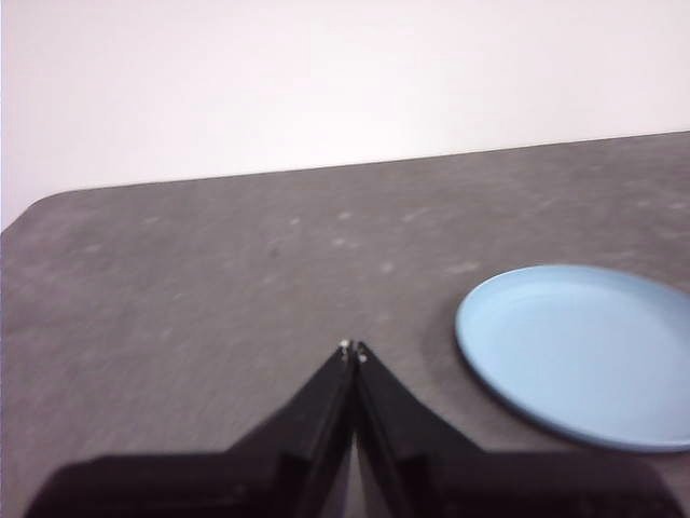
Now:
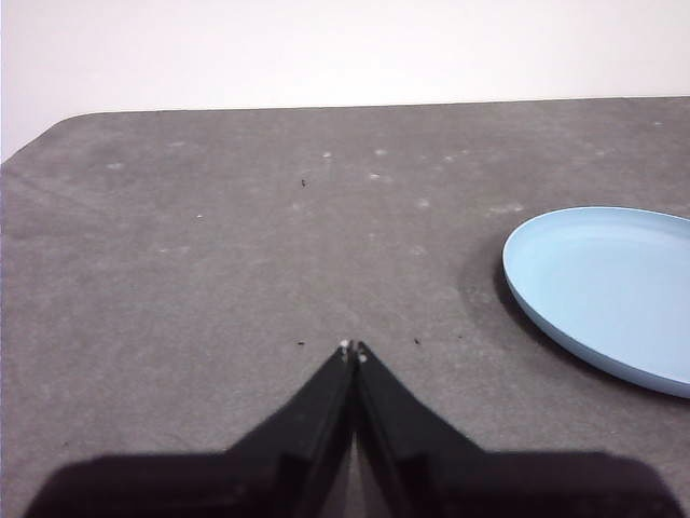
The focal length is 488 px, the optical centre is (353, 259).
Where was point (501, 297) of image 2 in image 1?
[460, 360]
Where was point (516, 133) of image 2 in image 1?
[469, 187]
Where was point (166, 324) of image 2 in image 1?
[154, 413]
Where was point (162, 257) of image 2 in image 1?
[145, 343]
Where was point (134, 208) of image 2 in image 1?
[115, 293]
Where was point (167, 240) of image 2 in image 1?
[149, 324]
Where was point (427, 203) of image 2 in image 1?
[390, 267]
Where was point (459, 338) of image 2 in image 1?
hidden
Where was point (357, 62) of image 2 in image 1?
[318, 127]
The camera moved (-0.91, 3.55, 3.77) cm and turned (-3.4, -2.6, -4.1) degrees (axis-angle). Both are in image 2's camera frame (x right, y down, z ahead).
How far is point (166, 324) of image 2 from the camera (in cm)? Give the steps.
Same point in image 1: (154, 413)
Lens distortion: small
With the camera's turn undone = (154, 413) rotated by (3.4, 2.6, 4.1) degrees = (173, 366)
Parallax in y = 366 − 324 = 42 px
Pixels from centre = 366 − 259 = 107 px
Depth = (focal length × move down − pixels from centre × move ahead) ÷ parallax = (488 × 3.55 − 107 × 3.77) ÷ 42 = (1732.4 − 403.39) ÷ 42 = 1329.01 ÷ 42 = 31.6 cm
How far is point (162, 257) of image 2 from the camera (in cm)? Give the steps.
Same point in image 1: (145, 343)
Lens distortion: small
With the camera's turn undone = (145, 343) rotated by (3.4, 2.6, 4.1) degrees = (168, 298)
Parallax in y = 298 − 257 = 41 px
Pixels from centre = 298 − 259 = 39 px
Depth = (focal length × move down − pixels from centre × move ahead) ÷ parallax = (488 × 3.55 − 39 × 3.77) ÷ 41 = (1732.4 − 147.03) ÷ 41 = 1585.37 ÷ 41 = 38.7 cm
